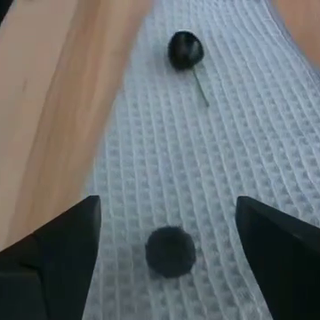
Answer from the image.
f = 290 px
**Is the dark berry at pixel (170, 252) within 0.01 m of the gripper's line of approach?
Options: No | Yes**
No

